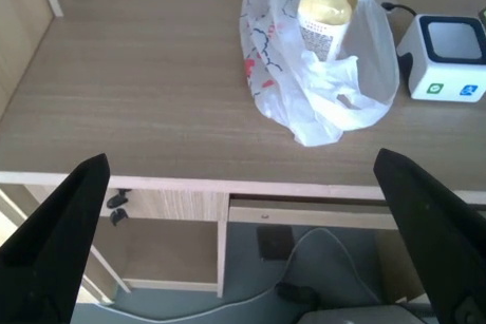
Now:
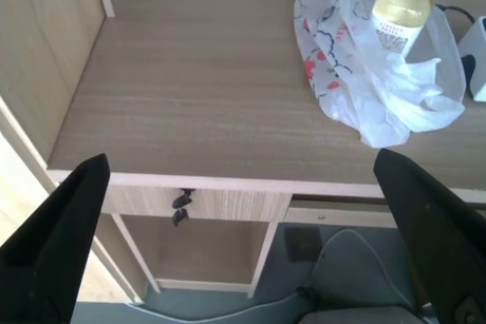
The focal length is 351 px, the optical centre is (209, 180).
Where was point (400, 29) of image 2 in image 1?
[324, 26]
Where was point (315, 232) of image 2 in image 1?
[288, 231]
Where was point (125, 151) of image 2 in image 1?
[57, 151]
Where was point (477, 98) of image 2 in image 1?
[414, 96]
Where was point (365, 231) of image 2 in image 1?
[337, 229]
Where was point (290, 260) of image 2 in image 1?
[261, 258]
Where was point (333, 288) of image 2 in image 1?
[303, 287]
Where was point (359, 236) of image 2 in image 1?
[331, 235]
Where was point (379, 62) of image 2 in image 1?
[298, 60]
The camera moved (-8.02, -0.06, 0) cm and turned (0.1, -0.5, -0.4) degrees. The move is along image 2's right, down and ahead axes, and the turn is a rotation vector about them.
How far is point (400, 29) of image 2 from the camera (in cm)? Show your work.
Match in image 1: (324, 26)
Lens distortion: small
Corrected for the turn = (324, 26) rotated by (-0.1, 0.5, 0.4) degrees = (328, 27)
Shift in x = 328 - 400 = -72 px
Pixels from centre = 328 - 209 = 119 px
Depth = (focal length * move right - pixels from centre * move ahead) / shift = (351 * (-8.02) - 119 * 0) / (-72) = (-2815.02 - 0) / (-72) = -2815.02 / (-72) = 39.1 cm
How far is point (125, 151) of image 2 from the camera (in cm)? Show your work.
Match in image 1: (57, 151)
Lens distortion: small
Corrected for the turn = (57, 151) rotated by (-0.1, 0.5, 0.4) degrees = (61, 151)
Shift in x = 61 - 125 = -64 px
Pixels from centre = 61 - 209 = -148 px
Depth = (focal length * move right - pixels from centre * move ahead) / shift = (351 * (-8.02) - (-148) * 0) / (-64) = (-2815.02 - 0) / (-64) = -2815.02 / (-64) = 44.0 cm
